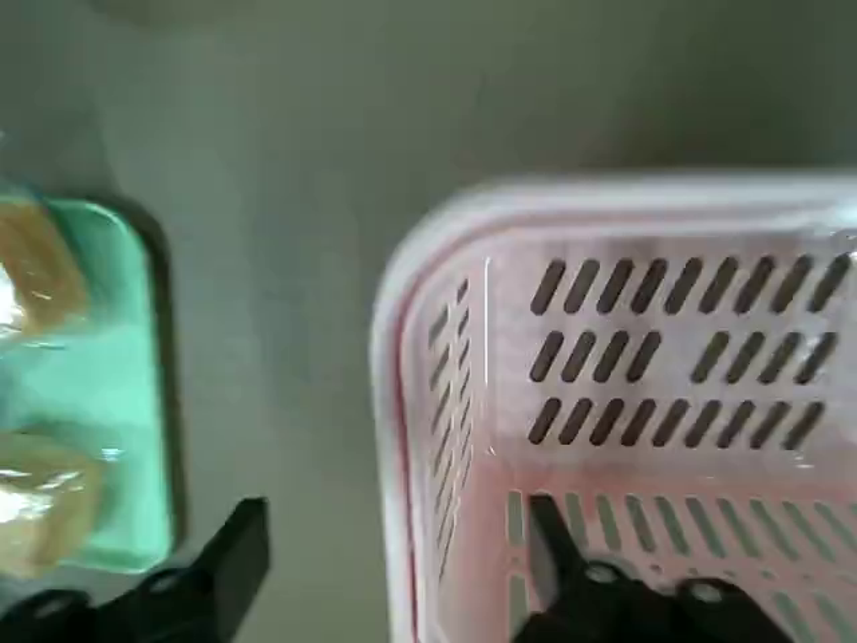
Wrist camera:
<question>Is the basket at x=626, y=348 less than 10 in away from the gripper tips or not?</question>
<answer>yep</answer>
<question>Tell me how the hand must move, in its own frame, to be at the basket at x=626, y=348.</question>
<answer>4.7 in right, 1.0 in up, 5.6 in forward</answer>
